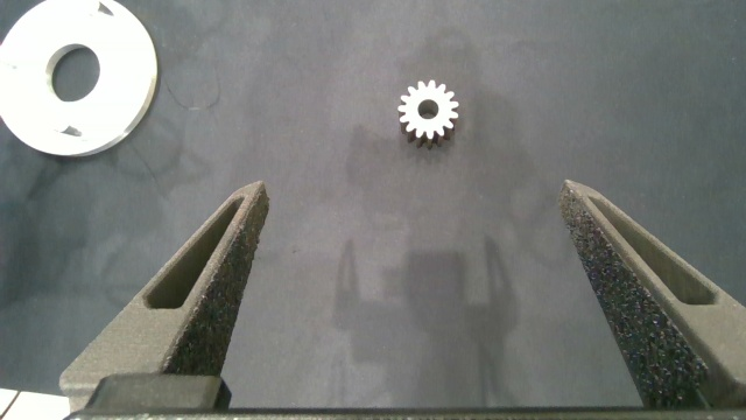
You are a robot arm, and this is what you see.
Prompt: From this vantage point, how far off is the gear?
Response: Approx. 282 mm

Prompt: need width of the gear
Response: Approx. 41 mm

